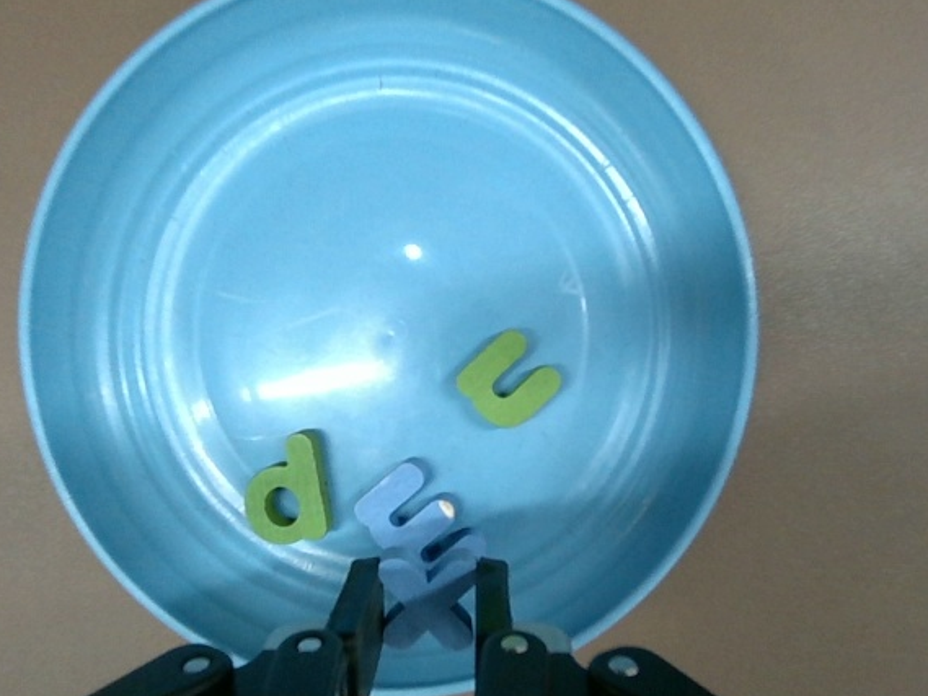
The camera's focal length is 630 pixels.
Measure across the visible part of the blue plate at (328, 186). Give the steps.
Actual span ≈ 19.7 cm
Edges: (20, 333), (755, 297)
Apparent span = sqrt((755 - 20)^2 + (333 - 297)^2) = 736 px
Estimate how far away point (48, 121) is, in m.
0.198
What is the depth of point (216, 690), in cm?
10.7
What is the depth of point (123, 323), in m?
0.188
